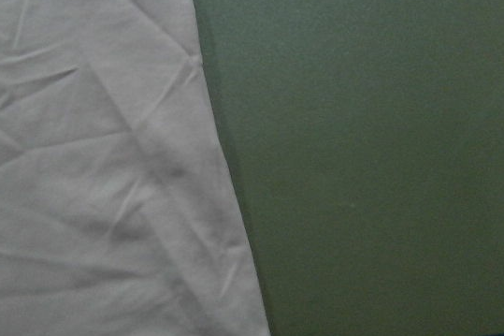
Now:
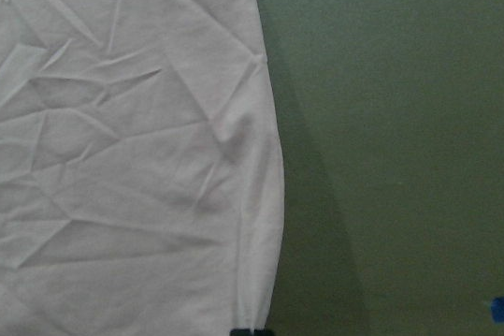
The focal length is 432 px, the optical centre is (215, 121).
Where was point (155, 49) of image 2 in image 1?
[71, 44]
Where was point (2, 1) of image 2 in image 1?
out of view
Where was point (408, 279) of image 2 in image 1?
[360, 319]
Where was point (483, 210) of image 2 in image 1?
[446, 237]
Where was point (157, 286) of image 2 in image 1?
[63, 330]
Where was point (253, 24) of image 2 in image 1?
[187, 19]
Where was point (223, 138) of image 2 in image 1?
[148, 152]
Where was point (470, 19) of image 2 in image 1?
[432, 19]
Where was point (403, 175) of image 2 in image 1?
[356, 197]
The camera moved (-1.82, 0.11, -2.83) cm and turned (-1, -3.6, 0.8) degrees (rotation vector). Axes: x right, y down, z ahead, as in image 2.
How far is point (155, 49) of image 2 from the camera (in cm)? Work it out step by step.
In image 1: (71, 44)
Lens distortion: small
Without the rotation = (71, 44) rotated by (1, 3.6, -0.8) degrees = (99, 40)
Shift in x = 99 - 155 = -56 px
Pixels from centre = 99 - 215 = -116 px
Depth = (focal length * move right - pixels from centre * move ahead) / shift = (432 * (-1.82) - (-116) * (-2.83)) / (-56) = (-786.24 - 328.28) / (-56) = -1114.52 / (-56) = 19.9 cm
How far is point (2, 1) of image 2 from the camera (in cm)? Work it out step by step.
In image 1: out of view, so can't triangulate
Depth ~ 20.5 cm
